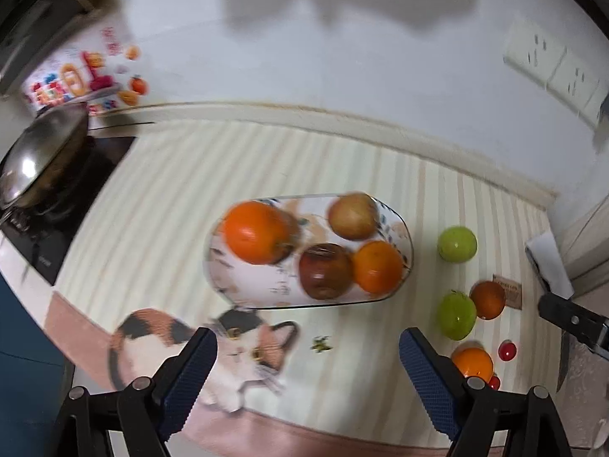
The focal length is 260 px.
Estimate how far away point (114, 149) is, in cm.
47.0
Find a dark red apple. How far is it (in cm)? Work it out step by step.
Pixel: (325, 271)
Endpoints: (323, 243), (328, 300)
Apparent size = sqrt((328 - 323)**2 + (300 - 243)**2) = 57 px
Physical size ~ 6.5 cm
Depth = focal length * physical size / apparent size = 260 * 6.5 / 57 = 29.6 cm
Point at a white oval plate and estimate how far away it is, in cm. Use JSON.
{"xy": [238, 284], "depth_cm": 32.6}
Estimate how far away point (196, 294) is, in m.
0.332
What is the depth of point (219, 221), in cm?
37.9
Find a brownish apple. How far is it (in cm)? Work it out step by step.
Pixel: (353, 216)
Endpoints: (326, 216), (379, 216)
Apparent size = 379 - 326 = 53 px
Physical size ~ 6.6 cm
Depth = focal length * physical size / apparent size = 260 * 6.6 / 53 = 32.4 cm
